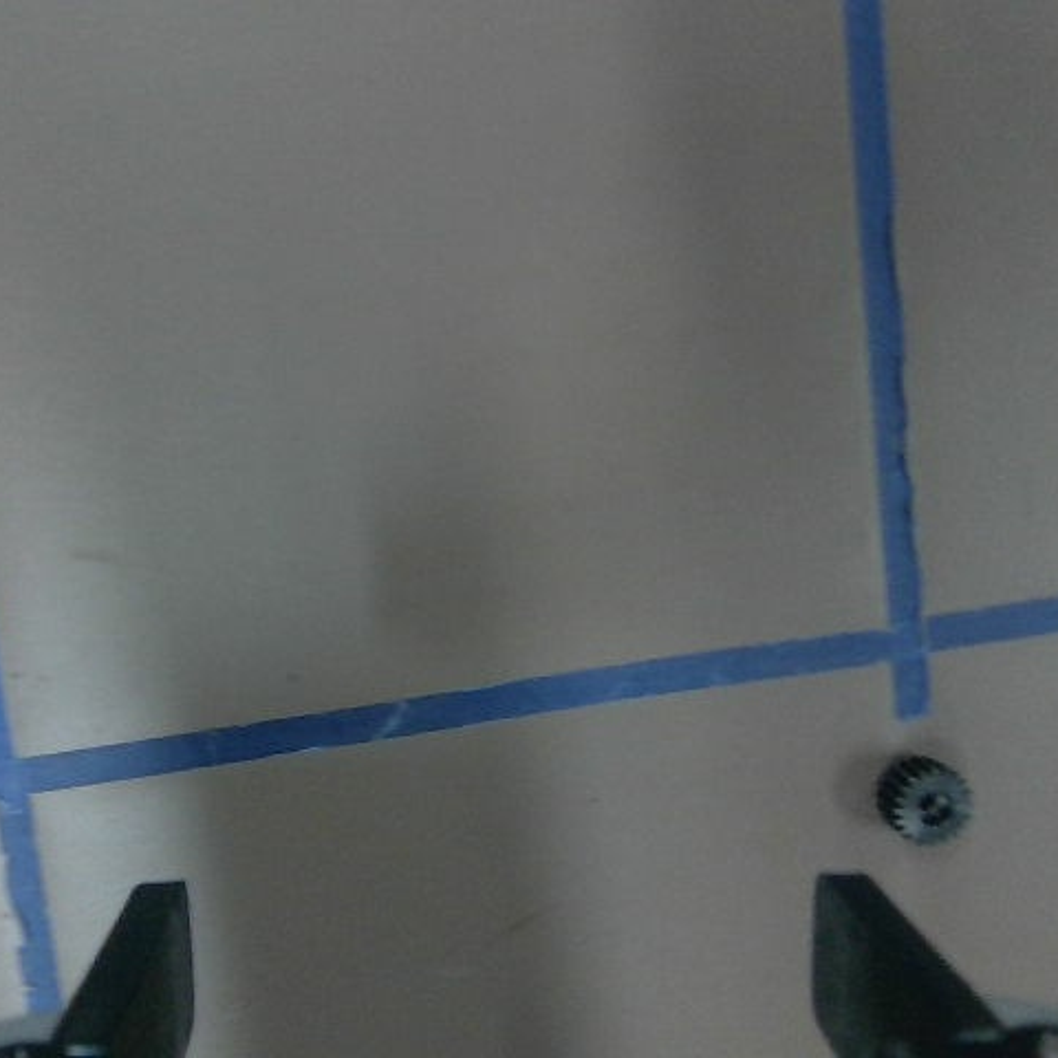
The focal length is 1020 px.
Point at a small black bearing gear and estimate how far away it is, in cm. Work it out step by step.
Position in the image: (922, 794)
Edge pixels: (889, 765), (956, 832)
Size in pixels = √((956 − 889)² + (832 − 765)²) = 95 px
Real size ≈ 2.5 cm
Distance = focal length × real size ÷ size in pixels = 1020 × 2.5 ÷ 95 = 26.8 cm
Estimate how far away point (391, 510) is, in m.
0.268
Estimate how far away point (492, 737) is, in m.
0.274
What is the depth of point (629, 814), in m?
0.277
